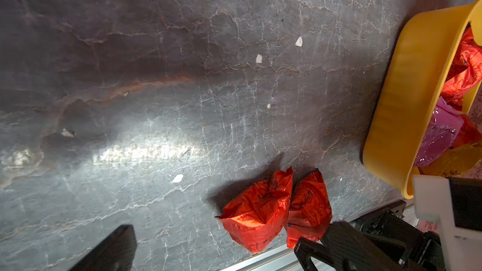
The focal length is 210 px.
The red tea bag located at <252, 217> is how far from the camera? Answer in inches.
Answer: 7.0 in
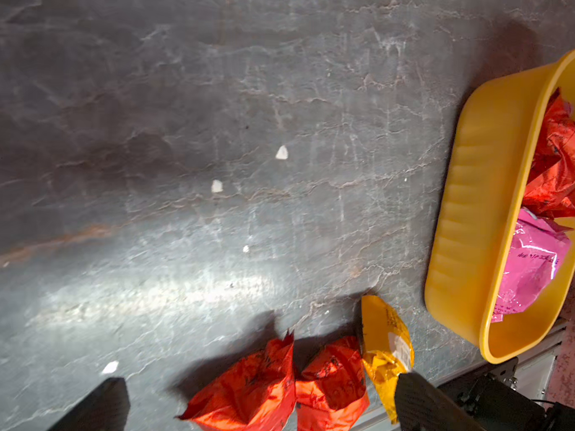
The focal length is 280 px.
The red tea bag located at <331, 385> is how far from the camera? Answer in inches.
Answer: 8.3 in
